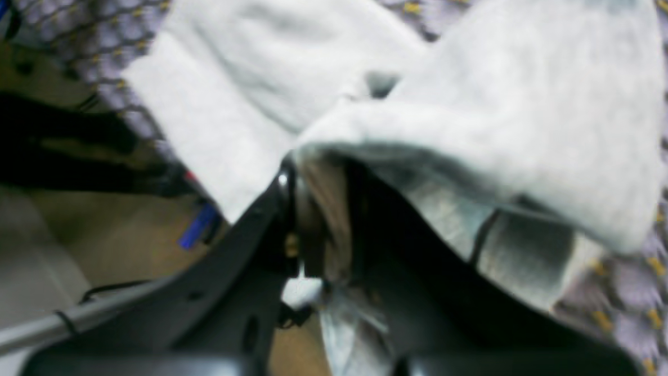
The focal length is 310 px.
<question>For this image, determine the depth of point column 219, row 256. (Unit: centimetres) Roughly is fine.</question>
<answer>7 cm.</answer>
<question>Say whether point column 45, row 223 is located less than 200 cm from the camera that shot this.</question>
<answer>Yep.</answer>
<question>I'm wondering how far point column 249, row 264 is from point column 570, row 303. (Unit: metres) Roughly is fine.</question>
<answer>0.18 m.</answer>
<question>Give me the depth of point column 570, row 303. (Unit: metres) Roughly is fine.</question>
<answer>0.17 m.</answer>
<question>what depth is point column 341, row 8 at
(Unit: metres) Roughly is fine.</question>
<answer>0.20 m.</answer>
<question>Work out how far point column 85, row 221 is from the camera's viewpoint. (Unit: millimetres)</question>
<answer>1346 mm.</answer>
